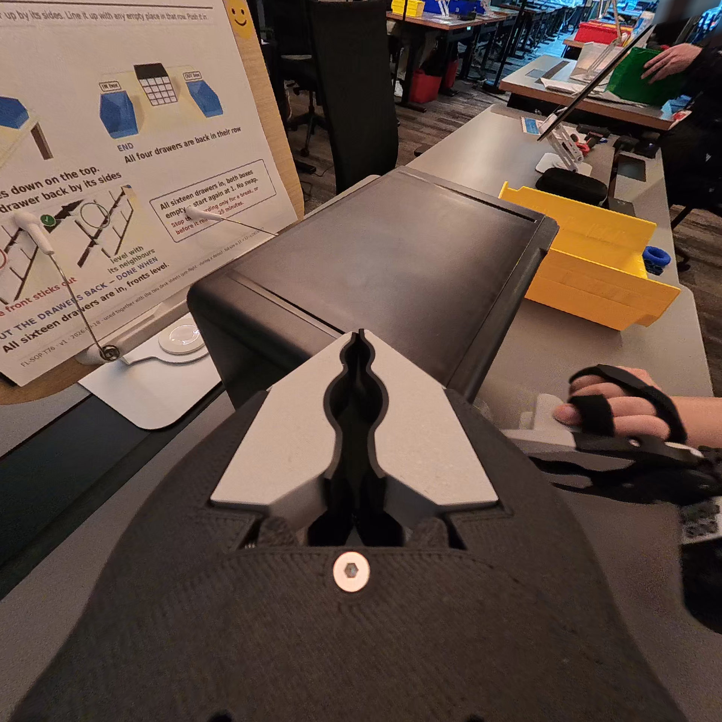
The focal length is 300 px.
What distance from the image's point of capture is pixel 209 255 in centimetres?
28.0

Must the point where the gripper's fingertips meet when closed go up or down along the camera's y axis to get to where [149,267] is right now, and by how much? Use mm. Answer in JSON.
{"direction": "up", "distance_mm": 60}

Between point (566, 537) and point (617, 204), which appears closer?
point (566, 537)

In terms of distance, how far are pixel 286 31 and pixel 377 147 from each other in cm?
217.9

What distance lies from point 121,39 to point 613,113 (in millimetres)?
1889

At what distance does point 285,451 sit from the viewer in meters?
0.076

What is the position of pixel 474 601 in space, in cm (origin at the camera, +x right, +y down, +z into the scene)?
(1.7, 3.7, 4.7)

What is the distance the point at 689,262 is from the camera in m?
2.101

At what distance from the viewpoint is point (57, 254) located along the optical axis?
19.9 cm

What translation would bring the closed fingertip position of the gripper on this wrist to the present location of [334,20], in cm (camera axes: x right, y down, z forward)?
(-6.3, -79.7, 56.9)

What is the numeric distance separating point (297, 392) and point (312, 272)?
11.0cm

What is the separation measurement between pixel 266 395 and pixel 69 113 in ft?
0.804

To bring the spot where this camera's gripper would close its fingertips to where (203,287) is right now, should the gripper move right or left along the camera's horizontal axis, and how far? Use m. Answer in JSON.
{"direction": "left", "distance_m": 0.087}

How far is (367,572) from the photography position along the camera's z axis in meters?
0.051

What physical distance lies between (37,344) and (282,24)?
10.323 ft

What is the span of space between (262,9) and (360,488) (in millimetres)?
2862

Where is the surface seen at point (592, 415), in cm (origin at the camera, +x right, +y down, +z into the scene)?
(18.3, 4.3, 24.0)

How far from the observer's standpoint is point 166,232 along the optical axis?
0.814ft

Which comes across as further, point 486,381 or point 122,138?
point 486,381

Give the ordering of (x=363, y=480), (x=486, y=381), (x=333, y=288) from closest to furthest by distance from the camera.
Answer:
1. (x=333, y=288)
2. (x=363, y=480)
3. (x=486, y=381)

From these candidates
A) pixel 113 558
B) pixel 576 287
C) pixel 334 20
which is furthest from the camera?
pixel 334 20

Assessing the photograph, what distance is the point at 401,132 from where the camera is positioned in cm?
315.3

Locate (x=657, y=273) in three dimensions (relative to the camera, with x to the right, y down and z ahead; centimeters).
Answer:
(69.0, -20.2, 70.4)

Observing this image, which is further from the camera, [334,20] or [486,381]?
[334,20]

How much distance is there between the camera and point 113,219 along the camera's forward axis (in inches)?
8.62

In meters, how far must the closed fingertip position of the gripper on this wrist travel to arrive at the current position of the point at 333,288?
0.040

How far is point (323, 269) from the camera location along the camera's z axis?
18.8 cm
